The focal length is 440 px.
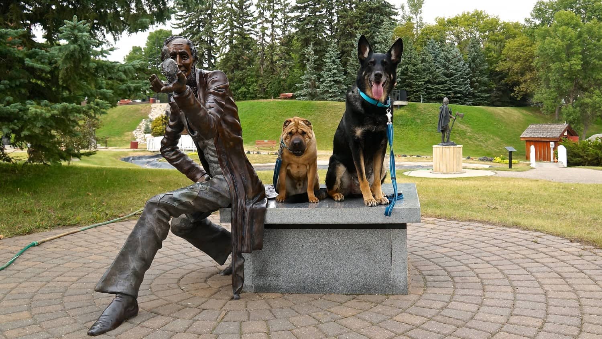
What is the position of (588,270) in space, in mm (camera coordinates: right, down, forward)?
(2980, 1045, 4562)

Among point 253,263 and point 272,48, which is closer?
point 253,263

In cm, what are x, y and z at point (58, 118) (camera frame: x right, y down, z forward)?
(-480, -101, 870)

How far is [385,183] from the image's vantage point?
5.82 meters

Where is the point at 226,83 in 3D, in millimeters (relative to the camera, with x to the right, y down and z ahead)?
(-682, -791, 4051)

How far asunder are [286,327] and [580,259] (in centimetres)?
361

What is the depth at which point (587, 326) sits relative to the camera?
3.23 m

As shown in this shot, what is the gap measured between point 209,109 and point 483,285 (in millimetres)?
3015

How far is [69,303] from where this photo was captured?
3918 millimetres

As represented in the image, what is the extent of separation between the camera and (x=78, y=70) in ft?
27.3

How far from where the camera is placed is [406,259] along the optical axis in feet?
13.2

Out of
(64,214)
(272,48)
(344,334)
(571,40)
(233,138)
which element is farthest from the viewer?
(272,48)

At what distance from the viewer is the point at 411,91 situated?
44.3 m

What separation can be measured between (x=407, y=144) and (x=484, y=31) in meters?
34.5

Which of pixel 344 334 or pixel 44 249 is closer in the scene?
pixel 344 334

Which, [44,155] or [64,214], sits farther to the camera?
[44,155]

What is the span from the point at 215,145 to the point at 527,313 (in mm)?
2925

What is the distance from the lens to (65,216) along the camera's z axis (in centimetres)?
780

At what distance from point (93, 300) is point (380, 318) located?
8.41 ft

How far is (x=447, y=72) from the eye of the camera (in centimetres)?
4575

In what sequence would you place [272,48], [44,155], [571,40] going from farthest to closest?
[272,48] → [571,40] → [44,155]

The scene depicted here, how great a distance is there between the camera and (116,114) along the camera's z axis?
161 feet

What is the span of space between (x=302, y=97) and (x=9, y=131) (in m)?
39.9
